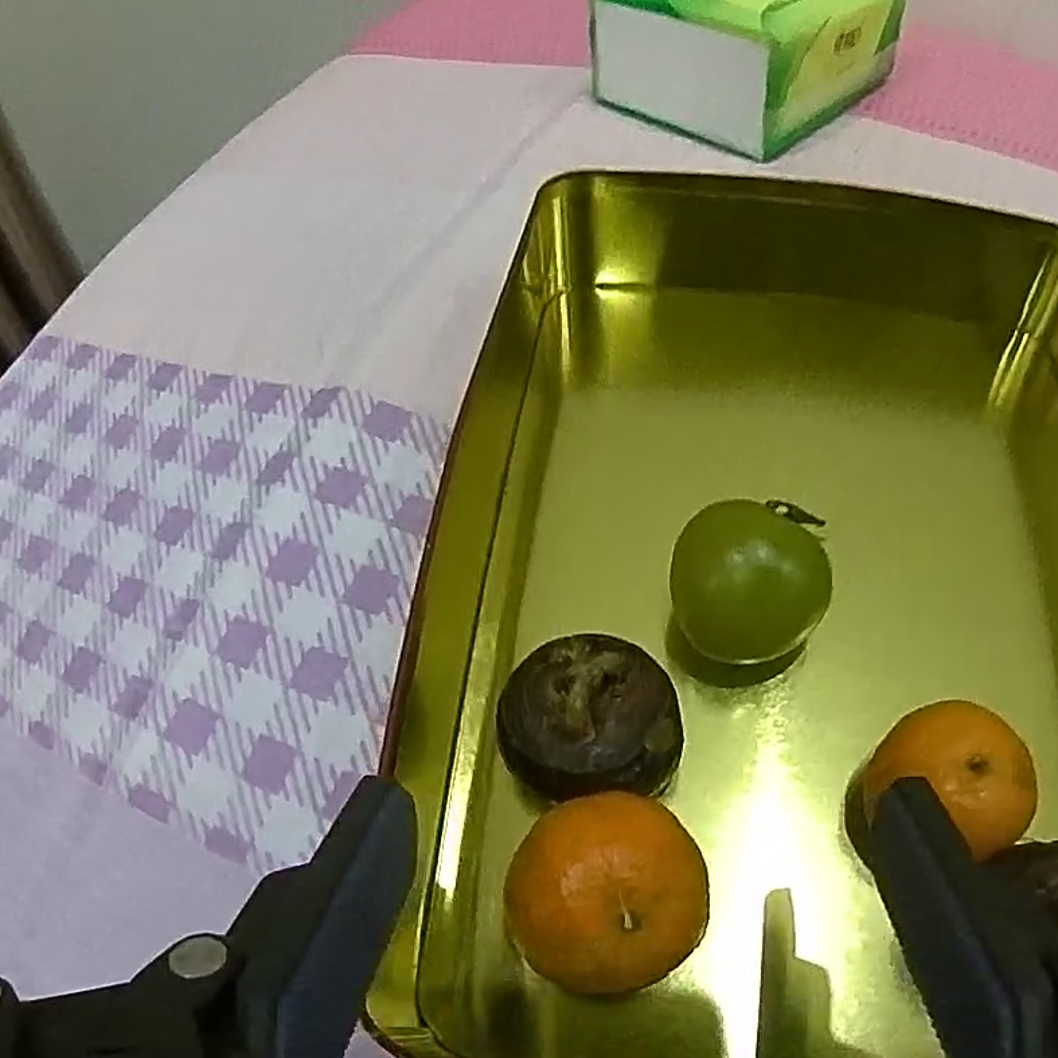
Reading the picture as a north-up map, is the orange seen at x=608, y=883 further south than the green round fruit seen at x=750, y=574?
yes

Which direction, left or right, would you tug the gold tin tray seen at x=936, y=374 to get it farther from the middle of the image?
right

